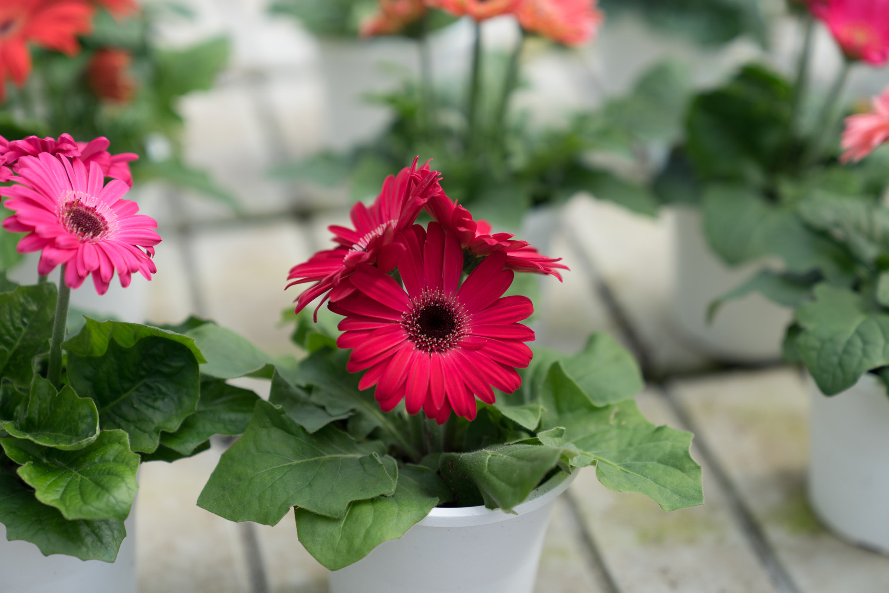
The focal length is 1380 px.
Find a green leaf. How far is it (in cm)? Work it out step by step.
Position in the image: (293, 472)
Edges: (210, 477), (396, 465)
Size in pixels = √((396 - 210)² + (477 - 465)²) = 186 px
Real size ≈ 9.4 cm
Depth = focal length · real size / size in pixels = 1380 · 9.4 / 186 = 69.7 cm
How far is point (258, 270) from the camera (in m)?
1.161
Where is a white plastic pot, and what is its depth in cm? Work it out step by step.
Position in the image: (713, 282)
Edges: (674, 216), (763, 360)
Size in pixels = √((763 - 674)² + (360 - 216)²) = 169 px
Real size ≈ 12.7 cm
Depth = focal length · real size / size in pixels = 1380 · 12.7 / 169 = 103.7 cm
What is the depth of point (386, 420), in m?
0.753
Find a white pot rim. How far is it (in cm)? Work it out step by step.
Position in the image: (498, 514)
Edges: (417, 525), (573, 480)
Size in pixels = √((573 - 417)² + (525 - 480)²) = 162 px
Real size ≈ 8.2 cm
Depth = focal length · real size / size in pixels = 1380 · 8.2 / 162 = 69.9 cm
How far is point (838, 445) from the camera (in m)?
0.846
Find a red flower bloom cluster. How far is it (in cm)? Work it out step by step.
Position in the image: (432, 301)
Edges: (360, 205), (493, 400)
Size in pixels = √((493 - 360)² + (400 - 205)²) = 236 px
Real size ≈ 11.4 cm
Depth = focal length · real size / size in pixels = 1380 · 11.4 / 236 = 66.7 cm
